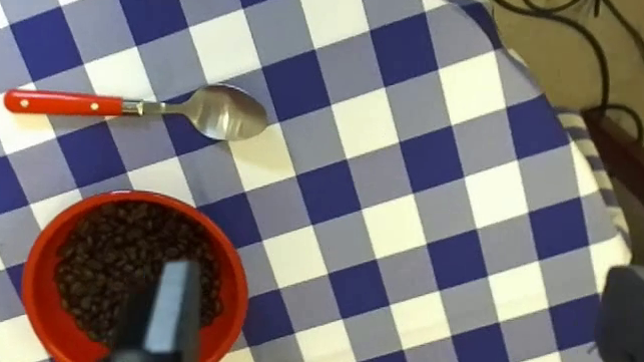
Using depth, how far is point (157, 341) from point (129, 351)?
0.4 inches
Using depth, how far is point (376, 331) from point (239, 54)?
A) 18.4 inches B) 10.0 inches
B) 10.0 inches
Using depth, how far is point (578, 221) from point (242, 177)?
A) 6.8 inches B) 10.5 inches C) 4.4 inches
B) 10.5 inches
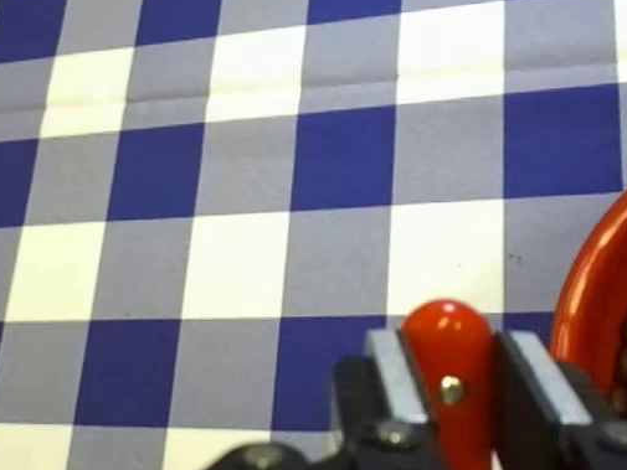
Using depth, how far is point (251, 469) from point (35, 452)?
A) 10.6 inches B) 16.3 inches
A) 10.6 inches
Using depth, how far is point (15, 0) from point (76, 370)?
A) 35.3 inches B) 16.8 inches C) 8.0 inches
C) 8.0 inches
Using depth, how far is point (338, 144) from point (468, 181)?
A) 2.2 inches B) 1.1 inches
A) 2.2 inches
